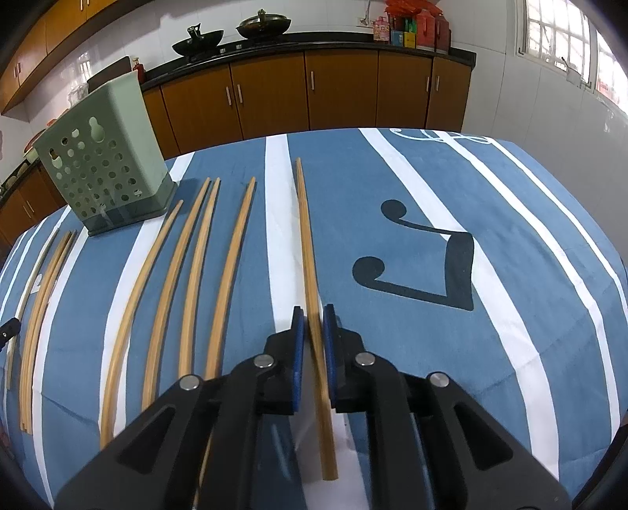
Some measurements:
The direct distance between the surface at column 209, row 270 and the surface at column 499, row 122 works out to 178.6 centimeters.
From where the picture was taken, the surface at column 317, row 175 is about 23.1 centimeters away.
The distance between the lens and the surface at column 422, row 119 is 131.9 centimeters.
The distance between the lens and the surface at column 219, row 195 is 21.7 centimeters.
